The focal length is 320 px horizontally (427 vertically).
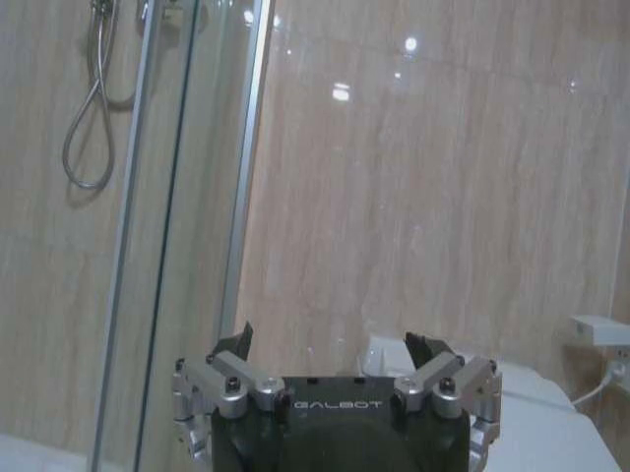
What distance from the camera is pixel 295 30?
94.4cm

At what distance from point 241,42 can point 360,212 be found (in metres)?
0.488

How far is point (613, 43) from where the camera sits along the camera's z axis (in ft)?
2.931

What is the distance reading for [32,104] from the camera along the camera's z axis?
91.6 centimetres

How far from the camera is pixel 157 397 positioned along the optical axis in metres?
0.584

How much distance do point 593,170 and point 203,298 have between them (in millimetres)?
1099

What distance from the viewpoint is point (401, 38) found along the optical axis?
0.924 m

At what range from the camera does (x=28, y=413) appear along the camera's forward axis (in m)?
0.872

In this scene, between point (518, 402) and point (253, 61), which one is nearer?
point (518, 402)

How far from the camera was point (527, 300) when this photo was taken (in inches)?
35.19

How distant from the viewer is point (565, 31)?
2.949 ft

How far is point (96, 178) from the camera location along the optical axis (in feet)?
2.960

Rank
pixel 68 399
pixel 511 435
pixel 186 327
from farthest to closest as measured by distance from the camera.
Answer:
1. pixel 68 399
2. pixel 186 327
3. pixel 511 435

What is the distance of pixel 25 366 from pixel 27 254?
9.13 inches

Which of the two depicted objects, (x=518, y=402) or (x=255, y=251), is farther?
(x=255, y=251)

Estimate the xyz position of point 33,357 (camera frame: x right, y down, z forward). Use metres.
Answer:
(-0.785, 0.239, 0.880)

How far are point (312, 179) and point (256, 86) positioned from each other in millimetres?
253

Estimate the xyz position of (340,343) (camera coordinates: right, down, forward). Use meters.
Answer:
(0.060, 0.217, 0.911)

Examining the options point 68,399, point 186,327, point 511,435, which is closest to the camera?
point 511,435

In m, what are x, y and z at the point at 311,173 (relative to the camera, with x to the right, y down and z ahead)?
(-0.021, -0.148, 0.928)

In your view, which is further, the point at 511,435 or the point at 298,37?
the point at 298,37

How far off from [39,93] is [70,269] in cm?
39.4

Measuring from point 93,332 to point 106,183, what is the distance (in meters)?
0.314
